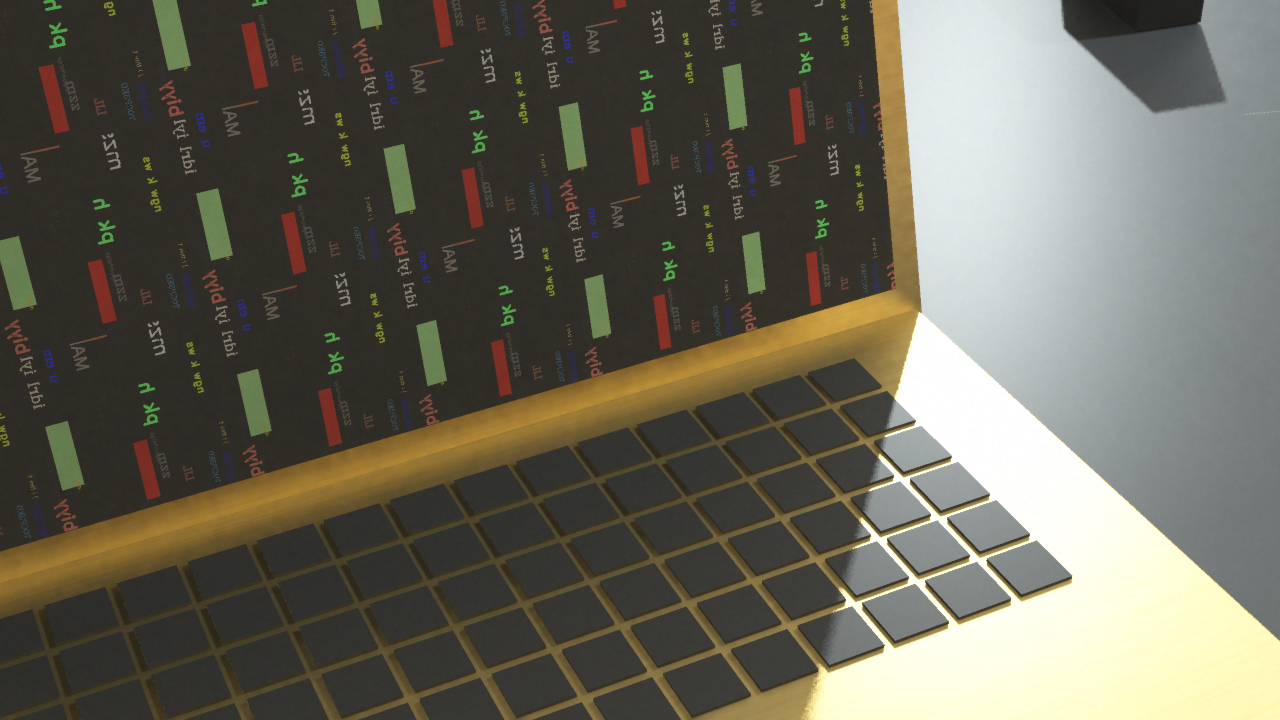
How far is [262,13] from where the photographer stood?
49.0cm

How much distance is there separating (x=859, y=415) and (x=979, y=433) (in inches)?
1.37

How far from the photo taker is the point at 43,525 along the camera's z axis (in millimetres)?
507

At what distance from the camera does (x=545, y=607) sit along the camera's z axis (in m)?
0.493

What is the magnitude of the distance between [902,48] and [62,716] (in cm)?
45.6

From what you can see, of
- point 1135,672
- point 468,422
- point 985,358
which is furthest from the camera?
point 985,358

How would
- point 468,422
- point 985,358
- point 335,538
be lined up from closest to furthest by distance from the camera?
point 335,538 → point 468,422 → point 985,358

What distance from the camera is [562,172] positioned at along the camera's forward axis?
21.20 inches

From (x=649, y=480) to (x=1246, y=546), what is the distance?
165 mm

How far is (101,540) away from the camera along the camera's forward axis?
51.5 cm

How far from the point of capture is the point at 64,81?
0.475m

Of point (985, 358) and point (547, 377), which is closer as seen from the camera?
point (547, 377)

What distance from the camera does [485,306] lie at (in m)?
0.541

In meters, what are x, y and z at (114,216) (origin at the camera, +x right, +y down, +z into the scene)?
(-0.135, -0.037, 0.490)

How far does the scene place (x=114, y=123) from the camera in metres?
0.483

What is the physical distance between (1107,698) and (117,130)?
284 millimetres

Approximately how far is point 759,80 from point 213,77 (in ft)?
0.520

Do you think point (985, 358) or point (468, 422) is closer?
point (468, 422)

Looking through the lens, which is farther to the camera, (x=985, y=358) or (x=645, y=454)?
(x=985, y=358)

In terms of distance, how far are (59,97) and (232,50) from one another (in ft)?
0.147

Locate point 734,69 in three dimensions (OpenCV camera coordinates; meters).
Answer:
(0.027, -0.084, 0.551)

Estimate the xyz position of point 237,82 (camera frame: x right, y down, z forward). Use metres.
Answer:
(-0.104, -0.072, 0.493)

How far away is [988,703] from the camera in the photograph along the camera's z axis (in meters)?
0.463
